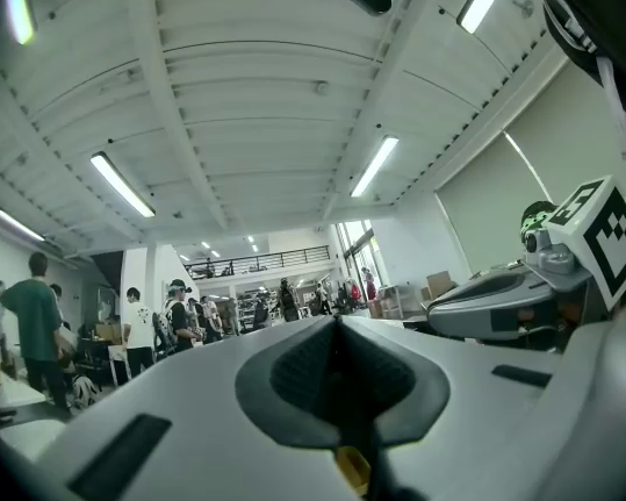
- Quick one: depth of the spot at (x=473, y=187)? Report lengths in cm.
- Approximately 229.0 cm.
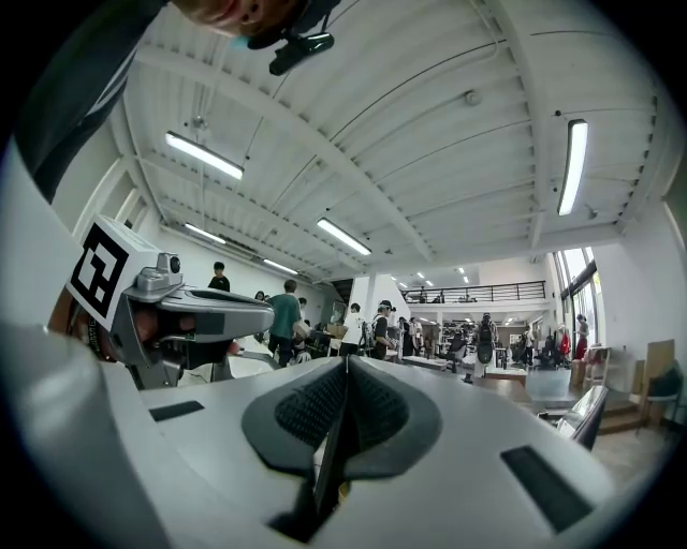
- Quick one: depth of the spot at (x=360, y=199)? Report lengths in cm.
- Approximately 238.1 cm.
